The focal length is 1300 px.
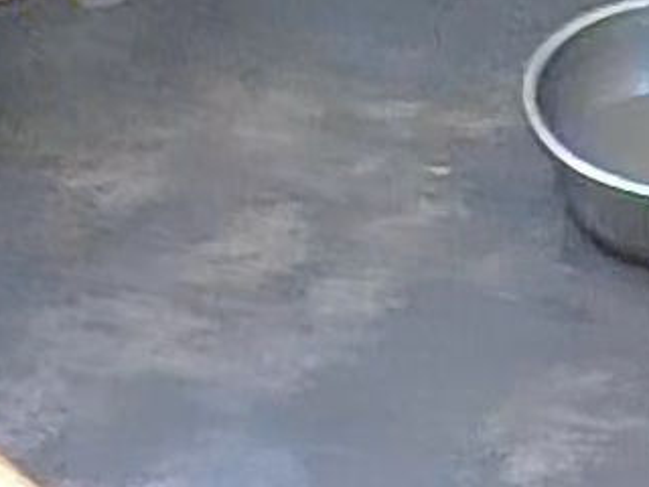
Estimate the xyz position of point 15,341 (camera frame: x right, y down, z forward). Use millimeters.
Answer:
(-267, 85, 1175)

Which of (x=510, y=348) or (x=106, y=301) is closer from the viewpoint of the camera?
(x=510, y=348)

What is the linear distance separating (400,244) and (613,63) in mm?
267

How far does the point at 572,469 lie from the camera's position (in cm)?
96.6

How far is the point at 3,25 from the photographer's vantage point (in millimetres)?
1536

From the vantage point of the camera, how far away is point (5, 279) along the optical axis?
1.23 meters

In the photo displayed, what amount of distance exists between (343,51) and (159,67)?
0.20 metres

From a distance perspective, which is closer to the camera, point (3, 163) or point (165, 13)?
point (3, 163)

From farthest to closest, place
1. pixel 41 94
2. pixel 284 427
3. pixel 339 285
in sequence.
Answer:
1. pixel 41 94
2. pixel 339 285
3. pixel 284 427

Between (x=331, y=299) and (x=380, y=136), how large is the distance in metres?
0.25

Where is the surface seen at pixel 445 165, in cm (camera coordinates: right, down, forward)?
(11.7, -7.6, 126.1)

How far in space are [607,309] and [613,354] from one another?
47mm

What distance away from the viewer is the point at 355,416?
104.4 cm

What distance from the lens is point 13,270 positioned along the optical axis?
1238mm

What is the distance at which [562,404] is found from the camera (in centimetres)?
101.2

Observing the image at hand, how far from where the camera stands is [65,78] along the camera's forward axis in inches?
58.01

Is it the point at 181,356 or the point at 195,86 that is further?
the point at 195,86

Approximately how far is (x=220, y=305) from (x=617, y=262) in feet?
1.15

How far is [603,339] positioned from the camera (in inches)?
41.34

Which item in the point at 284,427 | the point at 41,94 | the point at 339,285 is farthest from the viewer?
the point at 41,94

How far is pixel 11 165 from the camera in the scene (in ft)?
4.41

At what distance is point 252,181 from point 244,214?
0.04 meters

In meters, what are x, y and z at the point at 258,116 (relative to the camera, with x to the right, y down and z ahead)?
(-0.067, -0.131, 1.356)
